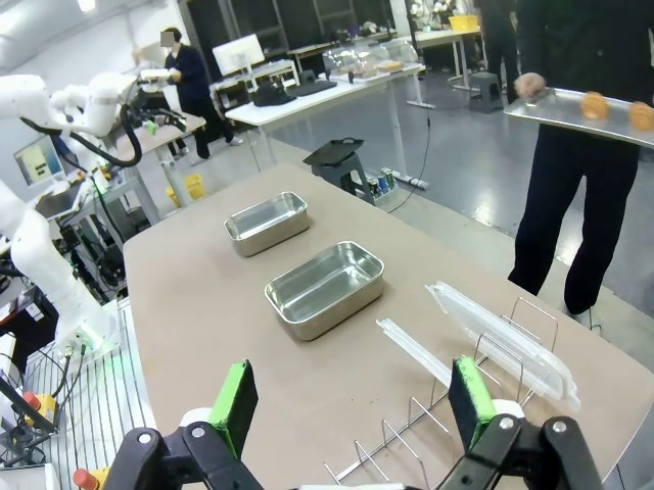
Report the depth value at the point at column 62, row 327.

0.818m

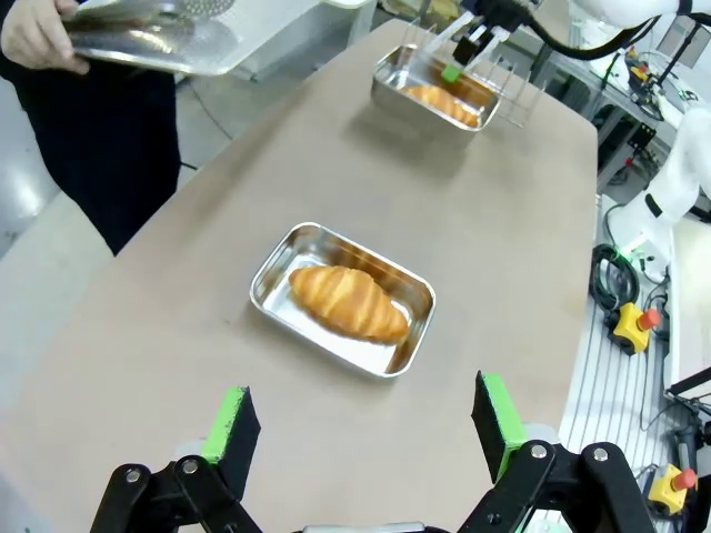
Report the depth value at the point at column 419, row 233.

0.558m

